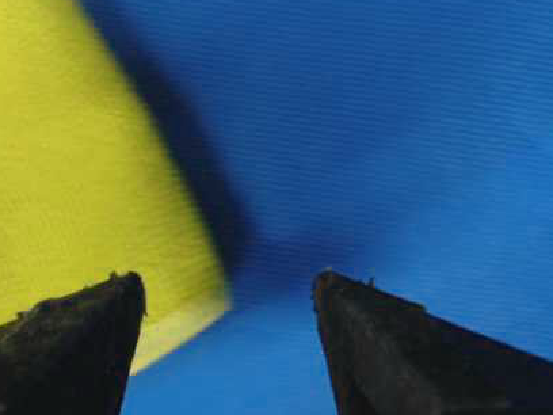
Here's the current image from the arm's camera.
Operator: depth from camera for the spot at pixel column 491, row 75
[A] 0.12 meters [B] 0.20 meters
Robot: B
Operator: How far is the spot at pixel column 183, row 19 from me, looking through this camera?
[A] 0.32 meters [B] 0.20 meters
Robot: B
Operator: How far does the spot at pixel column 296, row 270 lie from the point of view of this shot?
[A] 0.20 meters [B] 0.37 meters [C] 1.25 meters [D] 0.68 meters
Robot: A
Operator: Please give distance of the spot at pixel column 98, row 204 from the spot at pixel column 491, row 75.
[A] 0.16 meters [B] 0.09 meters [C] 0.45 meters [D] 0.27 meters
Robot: B
